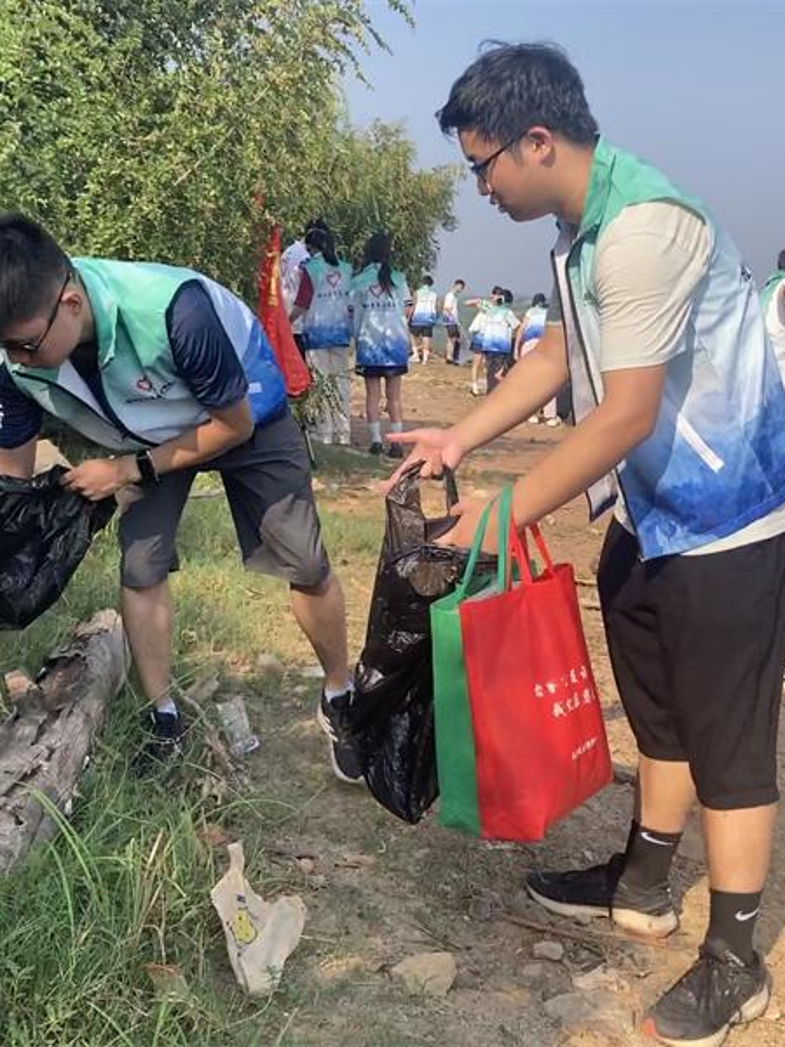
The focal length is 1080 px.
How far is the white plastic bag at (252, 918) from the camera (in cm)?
233.8
